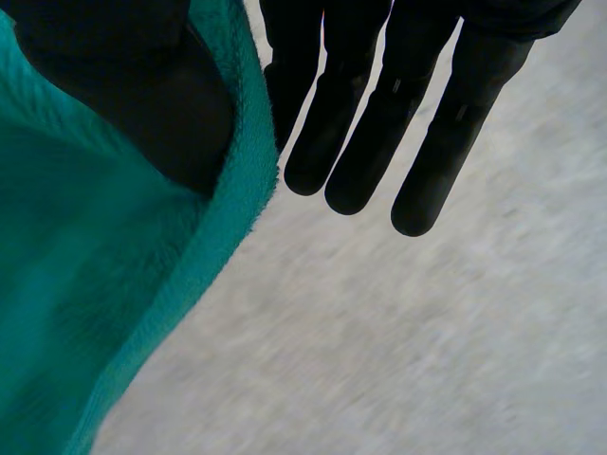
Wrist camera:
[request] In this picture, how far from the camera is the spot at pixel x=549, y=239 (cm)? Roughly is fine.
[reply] 71 centimetres, roughly.
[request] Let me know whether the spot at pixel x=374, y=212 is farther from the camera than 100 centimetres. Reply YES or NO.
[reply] NO
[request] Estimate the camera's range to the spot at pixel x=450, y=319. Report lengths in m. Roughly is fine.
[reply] 0.64 metres, roughly.
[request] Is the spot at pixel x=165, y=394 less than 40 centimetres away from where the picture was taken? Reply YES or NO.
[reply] NO
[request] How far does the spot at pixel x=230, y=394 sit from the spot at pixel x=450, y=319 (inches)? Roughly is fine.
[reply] About 15 inches.
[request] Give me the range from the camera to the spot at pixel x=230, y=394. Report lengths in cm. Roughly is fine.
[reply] About 55 centimetres.
